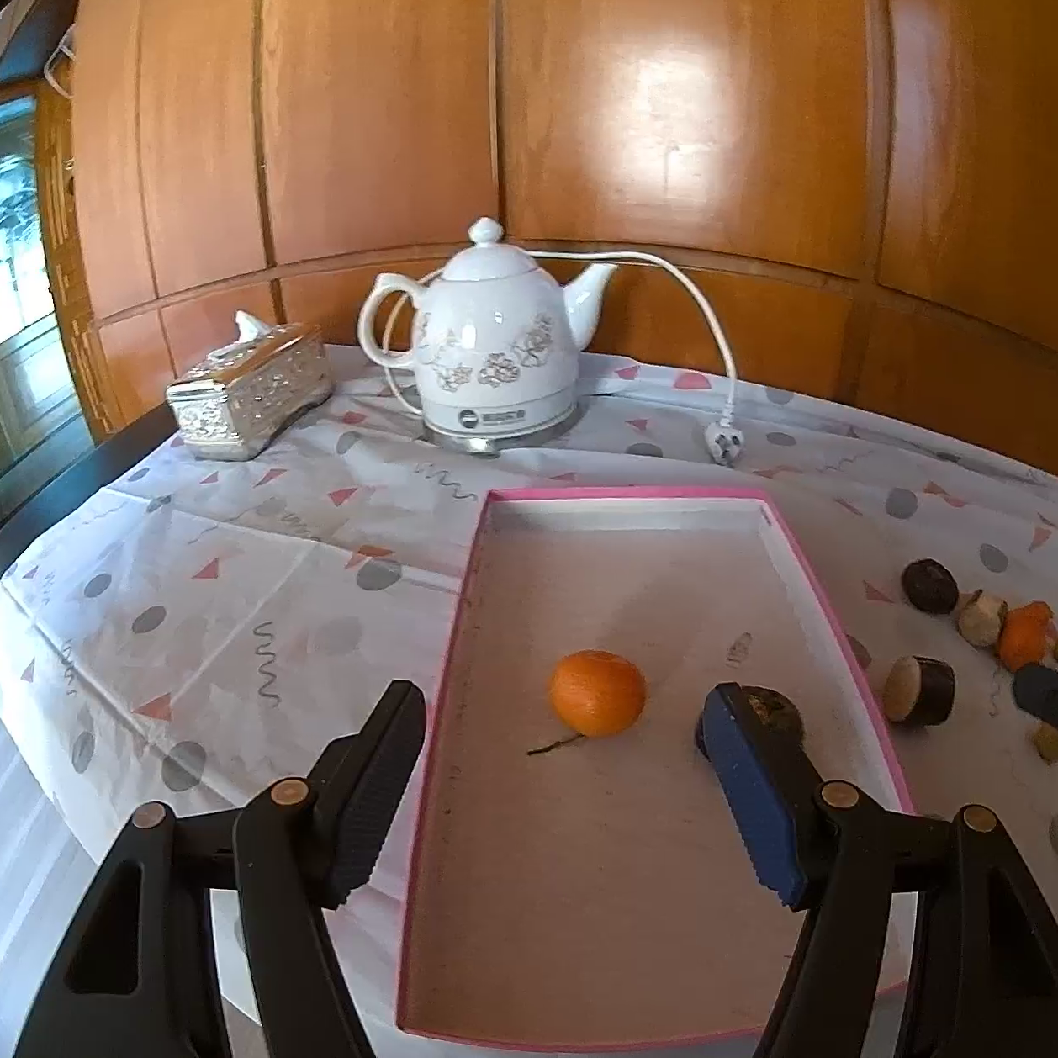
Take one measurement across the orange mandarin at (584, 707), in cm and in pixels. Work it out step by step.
Real span ≈ 3.6 cm
Edge pixels: (571, 655), (592, 739)
Span in pixels = √((592 − 571)² + (739 − 655)²) = 87 px
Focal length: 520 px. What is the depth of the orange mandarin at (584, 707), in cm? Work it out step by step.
Depth = focal length × real span ÷ span in pixels = 520 × 3.6 ÷ 87 = 21.5 cm
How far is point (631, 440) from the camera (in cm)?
44.0
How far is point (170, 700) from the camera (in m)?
0.224
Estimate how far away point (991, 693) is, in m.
0.221
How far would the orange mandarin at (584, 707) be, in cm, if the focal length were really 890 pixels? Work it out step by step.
Depth = focal length × real span ÷ span in pixels = 890 × 3.6 ÷ 87 = 36.8 cm
